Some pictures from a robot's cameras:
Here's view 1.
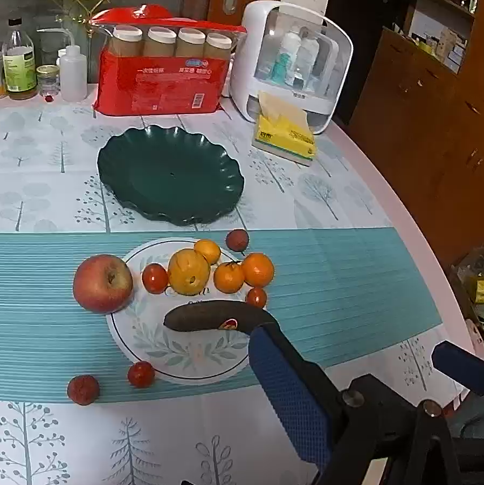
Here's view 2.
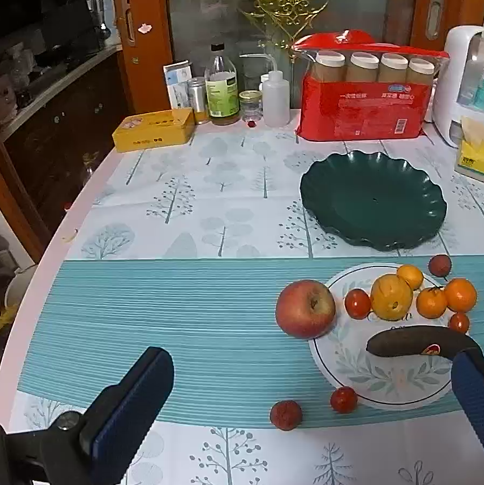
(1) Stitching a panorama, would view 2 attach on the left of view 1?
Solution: Yes.
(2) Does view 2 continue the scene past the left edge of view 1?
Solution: Yes.
